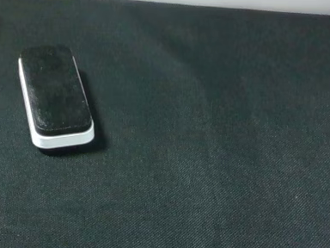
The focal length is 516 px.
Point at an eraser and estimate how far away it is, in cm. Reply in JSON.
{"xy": [55, 95], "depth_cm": 50.2}
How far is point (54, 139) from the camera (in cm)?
48.0
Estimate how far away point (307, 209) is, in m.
0.47
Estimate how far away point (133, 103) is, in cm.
54.2
